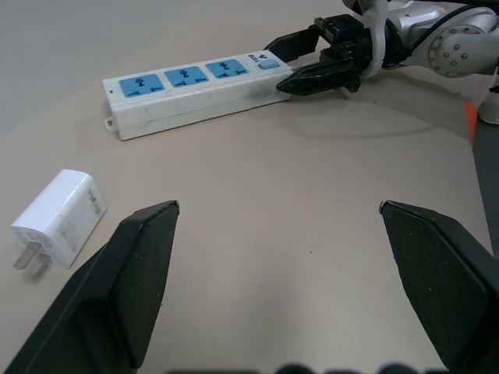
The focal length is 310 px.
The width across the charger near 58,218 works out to 3.9 cm.
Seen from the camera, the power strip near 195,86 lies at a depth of 27.0 cm.
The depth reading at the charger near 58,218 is 16.3 cm.
